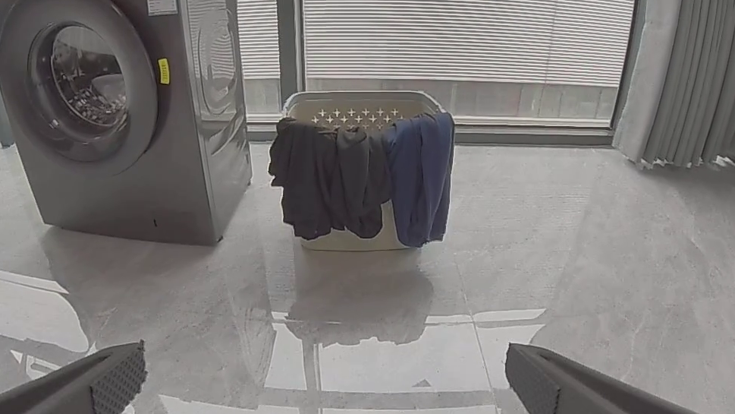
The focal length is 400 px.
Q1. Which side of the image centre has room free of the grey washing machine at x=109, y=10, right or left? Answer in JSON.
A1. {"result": "right"}

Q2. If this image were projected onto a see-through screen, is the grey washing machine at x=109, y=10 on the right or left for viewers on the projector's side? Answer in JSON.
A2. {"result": "left"}

